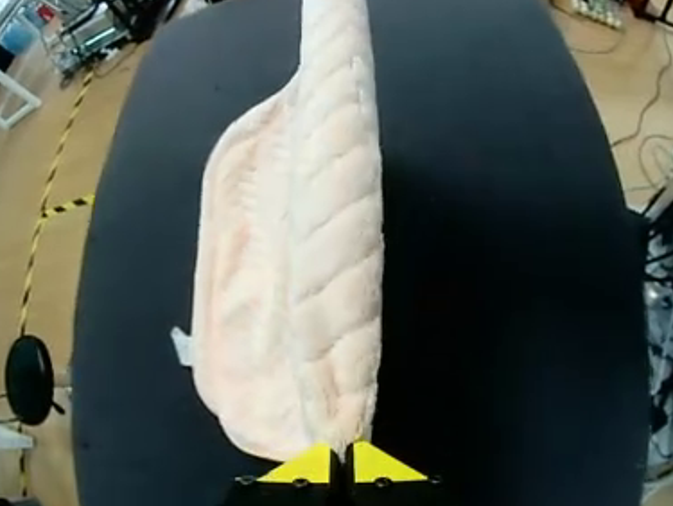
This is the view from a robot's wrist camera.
Question: Estimate how far the small tag located at (182, 341) lies from pixel (358, 72) in the physical scene. Use a full sentence.
Answer: The actual distance between pixel (358, 72) and the small tag located at (182, 341) is close to 32cm.

Question: Relative to the camera, is pixel (388, 203) farther off than pixel (31, 458)?
Answer: no

Question: Distance from camera to the small tag located at (182, 341) minus distance to pixel (354, 67): what is it? Use a full sentence.
Answer: The distance from the camera to the small tag located at (182, 341) exceeds that to pixel (354, 67) by 21cm.

Question: What distance is pixel (625, 474) from the camera at? Tell me briefly.
Answer: From the viewpoint of this photo, pixel (625, 474) is 24cm away.

